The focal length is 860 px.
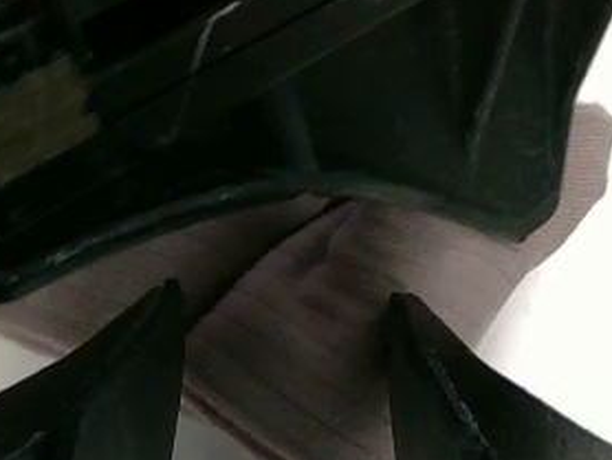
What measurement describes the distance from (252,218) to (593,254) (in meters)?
0.09

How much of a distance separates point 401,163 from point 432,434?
43 mm

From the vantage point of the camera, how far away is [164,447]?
0.428ft

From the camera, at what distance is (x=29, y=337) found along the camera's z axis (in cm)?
15.7

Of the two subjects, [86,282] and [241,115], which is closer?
[241,115]

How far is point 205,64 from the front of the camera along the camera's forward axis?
7.8 cm

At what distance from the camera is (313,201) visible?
0.570 ft

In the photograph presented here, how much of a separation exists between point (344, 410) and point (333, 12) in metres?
0.09

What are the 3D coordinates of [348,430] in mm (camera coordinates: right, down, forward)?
(8, 36, 155)

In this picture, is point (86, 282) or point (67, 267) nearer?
point (67, 267)

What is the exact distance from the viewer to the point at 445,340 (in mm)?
119

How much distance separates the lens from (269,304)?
0.16 metres

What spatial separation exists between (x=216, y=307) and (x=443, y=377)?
0.07 m

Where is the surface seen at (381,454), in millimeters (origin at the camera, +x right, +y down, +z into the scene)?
(14, 40, 156)

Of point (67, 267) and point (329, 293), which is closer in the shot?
point (67, 267)

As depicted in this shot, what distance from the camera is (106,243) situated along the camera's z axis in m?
0.08

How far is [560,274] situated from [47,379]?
13.4 cm

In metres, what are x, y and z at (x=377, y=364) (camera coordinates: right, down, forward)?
(0.013, 0.024, 0.157)

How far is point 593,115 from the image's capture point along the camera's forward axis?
0.624 ft

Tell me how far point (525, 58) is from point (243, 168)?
0.06 metres

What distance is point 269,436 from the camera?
154mm
